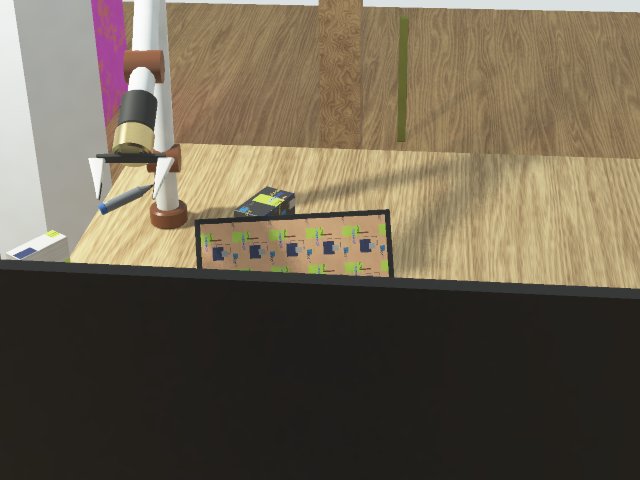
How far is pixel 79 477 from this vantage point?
1.316m

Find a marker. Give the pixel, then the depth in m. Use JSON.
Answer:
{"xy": [123, 199], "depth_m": 1.762}

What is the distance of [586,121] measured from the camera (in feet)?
15.694

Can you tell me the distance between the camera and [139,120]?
181.9cm

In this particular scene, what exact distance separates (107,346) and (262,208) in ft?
3.119

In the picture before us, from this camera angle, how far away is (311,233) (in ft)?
6.244

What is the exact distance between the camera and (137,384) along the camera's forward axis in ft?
4.074

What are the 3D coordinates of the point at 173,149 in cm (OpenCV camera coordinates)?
(-27.8, -17.2, 217.6)

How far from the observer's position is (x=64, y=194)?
322.1 centimetres

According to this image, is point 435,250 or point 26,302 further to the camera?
point 435,250

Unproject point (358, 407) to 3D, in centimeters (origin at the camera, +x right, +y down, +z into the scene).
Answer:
(4.1, 17.8, 122.3)

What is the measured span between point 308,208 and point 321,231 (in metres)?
0.405

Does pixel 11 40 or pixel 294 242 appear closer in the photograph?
pixel 294 242

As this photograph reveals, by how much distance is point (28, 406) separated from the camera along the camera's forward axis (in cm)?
127.4

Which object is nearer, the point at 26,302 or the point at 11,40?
the point at 26,302

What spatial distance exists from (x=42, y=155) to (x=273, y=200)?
3.547ft

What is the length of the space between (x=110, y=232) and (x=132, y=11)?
4170 mm

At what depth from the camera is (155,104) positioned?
1.861 metres
